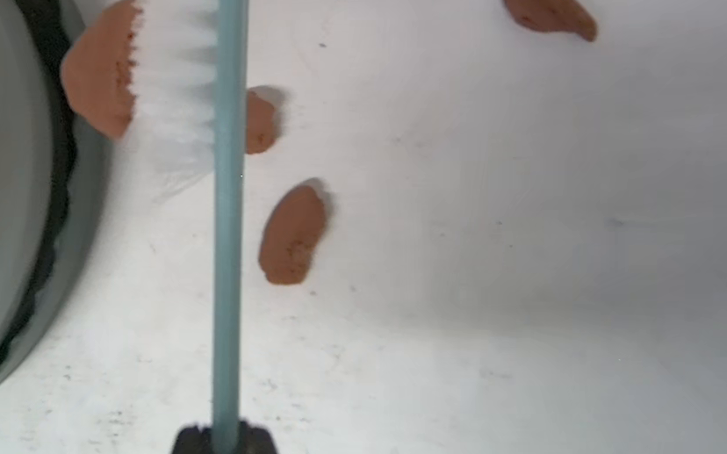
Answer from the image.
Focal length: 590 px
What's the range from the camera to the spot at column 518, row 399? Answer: Around 19.7 centimeters.
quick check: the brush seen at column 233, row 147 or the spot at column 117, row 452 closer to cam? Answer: The brush seen at column 233, row 147.
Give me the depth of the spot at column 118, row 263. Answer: Around 21.9 centimeters.
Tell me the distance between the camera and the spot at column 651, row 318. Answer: Around 19.2 centimeters.
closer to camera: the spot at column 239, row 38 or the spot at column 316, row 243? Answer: The spot at column 239, row 38.
